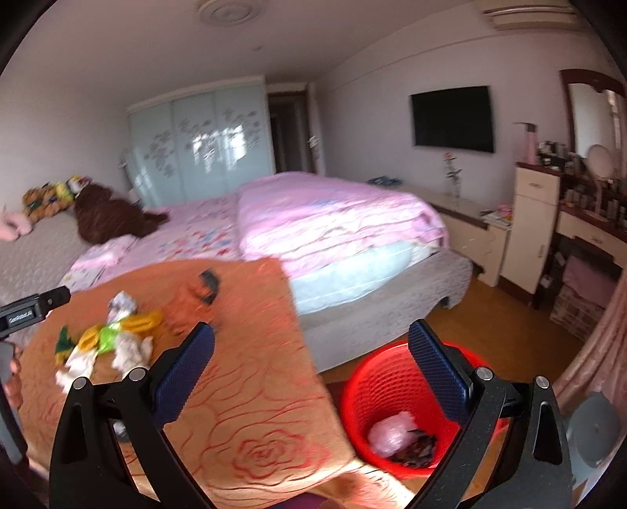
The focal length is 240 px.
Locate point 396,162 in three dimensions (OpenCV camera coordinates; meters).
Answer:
(0.946, -1.059, 2.424)

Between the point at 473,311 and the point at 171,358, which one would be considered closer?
the point at 171,358

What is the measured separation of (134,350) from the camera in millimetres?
204

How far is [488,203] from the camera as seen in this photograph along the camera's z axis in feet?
4.785

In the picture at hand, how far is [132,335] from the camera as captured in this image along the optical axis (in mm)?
236

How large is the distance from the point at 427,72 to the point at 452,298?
197.4 centimetres

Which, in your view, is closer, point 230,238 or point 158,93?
point 230,238

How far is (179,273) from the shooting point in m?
0.485

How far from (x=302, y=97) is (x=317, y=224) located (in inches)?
153.19

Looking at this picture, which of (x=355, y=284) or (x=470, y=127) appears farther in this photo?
(x=470, y=127)

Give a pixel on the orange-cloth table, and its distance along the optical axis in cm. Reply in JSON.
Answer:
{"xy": [255, 411], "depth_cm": 19.5}

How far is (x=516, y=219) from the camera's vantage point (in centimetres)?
96.7

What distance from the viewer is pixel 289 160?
4065 mm

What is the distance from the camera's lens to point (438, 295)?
99.0 centimetres

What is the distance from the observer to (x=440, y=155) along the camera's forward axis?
1.794 metres

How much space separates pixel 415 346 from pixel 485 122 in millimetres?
1948

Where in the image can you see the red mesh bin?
[388,387]

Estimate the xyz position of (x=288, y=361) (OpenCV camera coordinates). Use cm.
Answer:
(-2.5, 11.7, 25.3)

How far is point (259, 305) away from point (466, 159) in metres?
1.974
